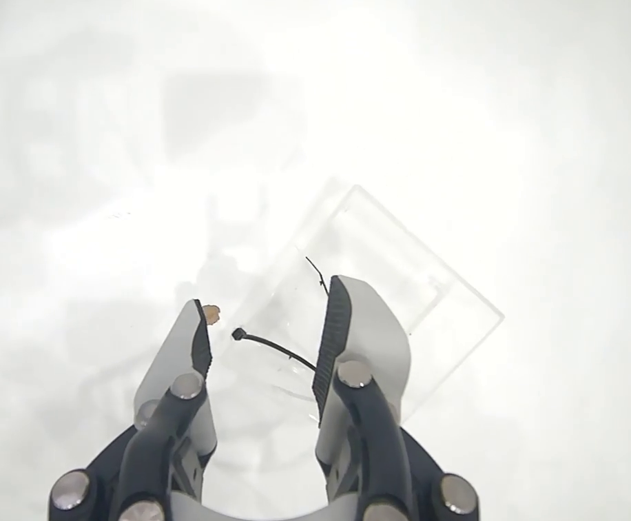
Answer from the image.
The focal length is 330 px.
Operator: So how far is the point at (271,343) from the point at (565,30)? Report lengths in inches. A rough figure will do.
Robot: ~9 inches
Operator: For this image, determine the depth of the point at (271,343). Report lengths in inches. A rough figure will do.
Robot: ~8 inches
Operator: How far are the point at (539,470) and the point at (30,251) from each other? Report lengths in inches. A rough figure will do.
Robot: ~14 inches
Operator: Farther one, the point at (539,470) or the point at (559,117)?
Robot: the point at (539,470)
Operator: Any idea how far the point at (559,117) is from the point at (163,460)? Report lengths in inches. A rough figure will do.
Robot: ~10 inches
Operator: Answer this for the image: the point at (30,251) closer to the camera than the point at (565,30)? Reply YES or NO.
Robot: YES
Operator: What distance is the point at (563,297) from the camera at? Report lengths in inches. A rough figure will do.
Robot: ~9 inches
